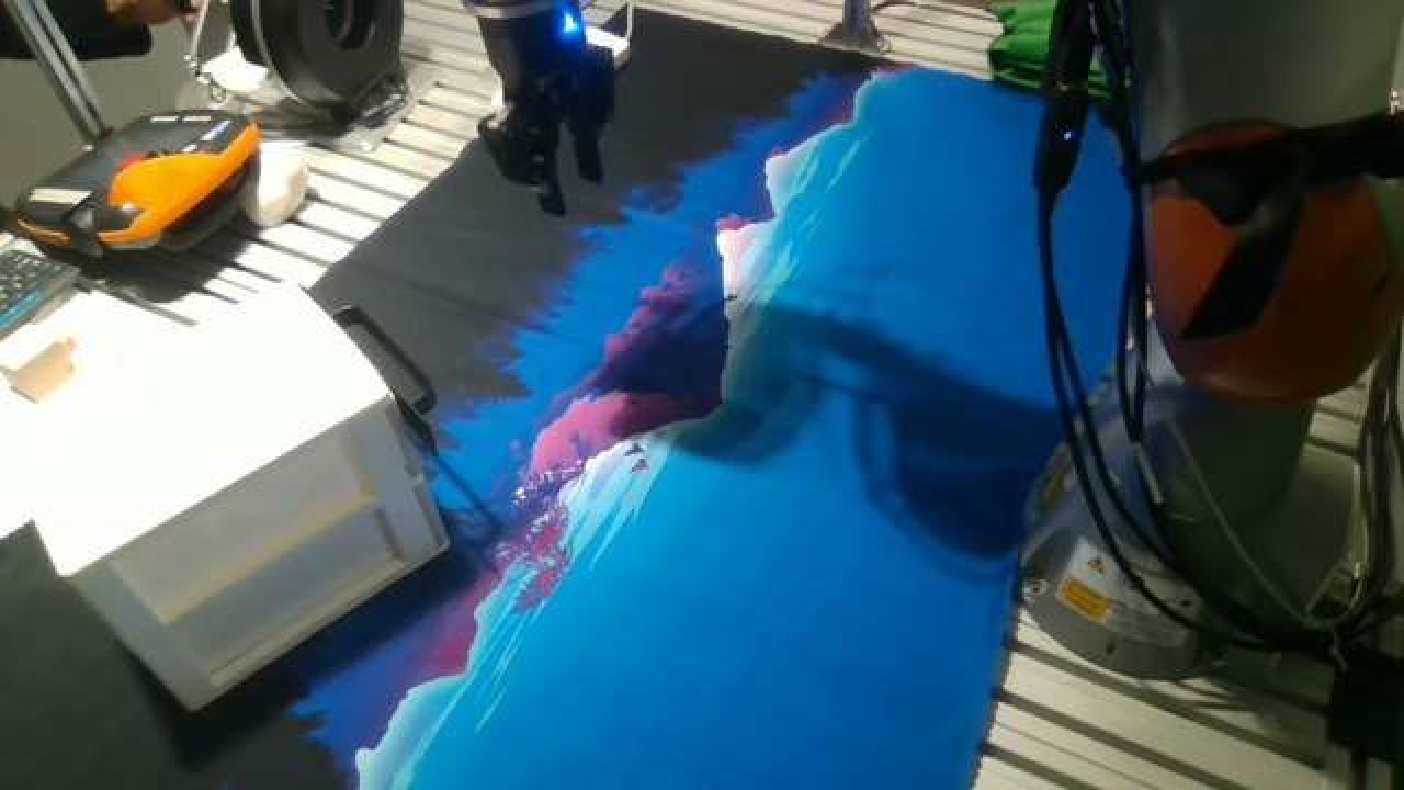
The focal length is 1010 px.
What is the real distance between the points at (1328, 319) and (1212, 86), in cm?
12.2
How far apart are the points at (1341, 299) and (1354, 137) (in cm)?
7.3
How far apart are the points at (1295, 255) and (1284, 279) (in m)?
0.012
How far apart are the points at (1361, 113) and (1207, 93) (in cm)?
6.3
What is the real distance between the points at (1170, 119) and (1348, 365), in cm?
14.5
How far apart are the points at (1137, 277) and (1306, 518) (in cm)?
23.3
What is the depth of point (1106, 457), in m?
0.690
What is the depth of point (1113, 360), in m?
0.715
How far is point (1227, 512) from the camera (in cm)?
64.5
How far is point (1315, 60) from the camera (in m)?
0.444
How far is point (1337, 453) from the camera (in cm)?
64.7
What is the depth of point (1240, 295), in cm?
48.7
